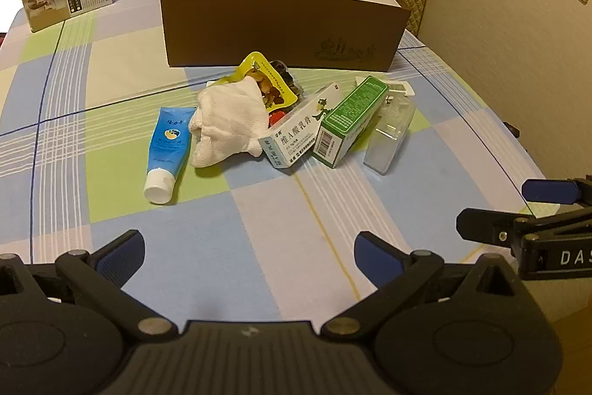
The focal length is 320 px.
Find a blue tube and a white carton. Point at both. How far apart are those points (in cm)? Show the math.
Blue tube: at (168, 153), depth: about 32.3 cm
White carton: at (297, 130), depth: about 32.9 cm
Difference across the image: about 13.5 cm
Depth difference = 32.9 - 32.3 = 0.6 cm
Straight-line distance = sqrt(difference across the image^2 + depth difference^2) = sqrt(13.5^2 + 0.6^2) = 13.5 cm
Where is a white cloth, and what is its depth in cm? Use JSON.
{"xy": [226, 123], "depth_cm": 30.5}
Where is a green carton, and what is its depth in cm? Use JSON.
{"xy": [351, 121], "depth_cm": 31.2}
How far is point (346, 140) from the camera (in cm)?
31.1
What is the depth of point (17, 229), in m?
0.273
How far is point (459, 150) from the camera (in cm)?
37.0
